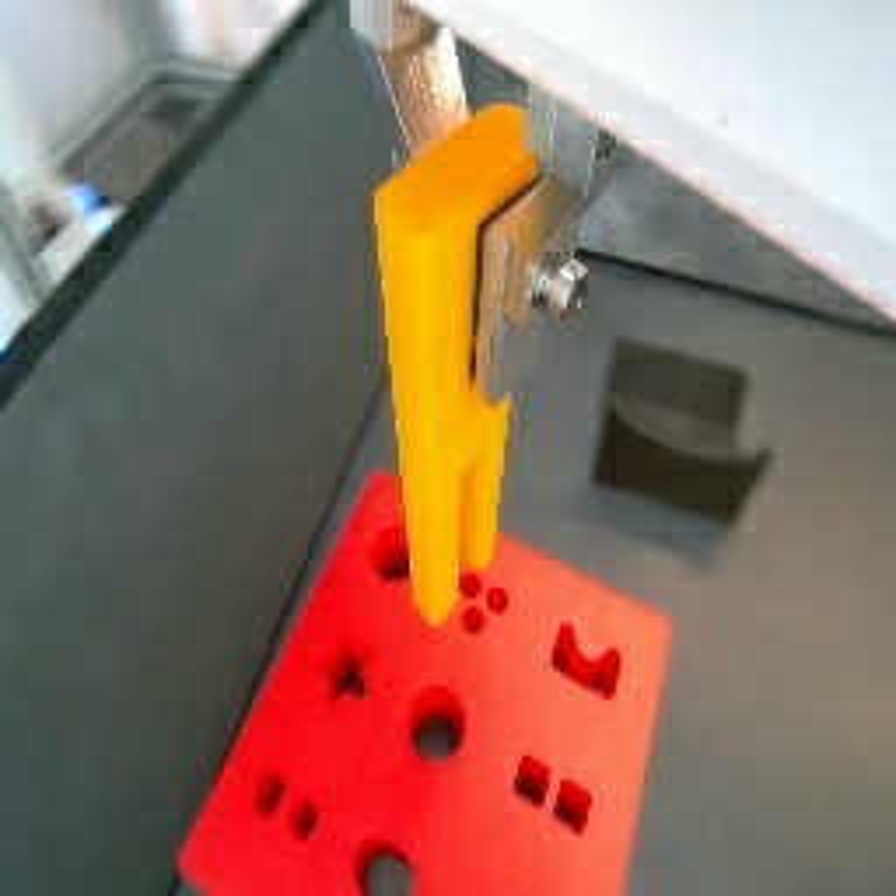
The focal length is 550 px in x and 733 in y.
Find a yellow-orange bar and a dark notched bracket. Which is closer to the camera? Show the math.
Yellow-orange bar: pixel (432, 215), depth ≈ 11.1 cm
Dark notched bracket: pixel (670, 425), depth ≈ 49.7 cm
Compare the depths: 11.1 < 49.7
Closer: yellow-orange bar
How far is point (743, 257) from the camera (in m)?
0.57
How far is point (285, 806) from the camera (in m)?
0.32
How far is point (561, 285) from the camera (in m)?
0.11
